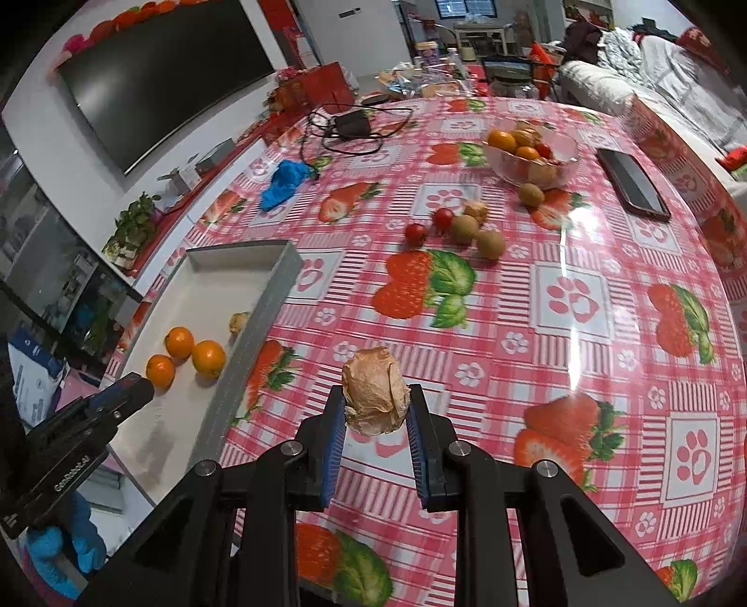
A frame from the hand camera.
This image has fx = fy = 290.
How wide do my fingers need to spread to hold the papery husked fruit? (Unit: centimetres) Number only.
2.6
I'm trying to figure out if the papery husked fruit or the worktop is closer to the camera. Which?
papery husked fruit
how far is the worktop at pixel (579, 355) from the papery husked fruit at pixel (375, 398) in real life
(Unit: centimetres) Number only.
15.8
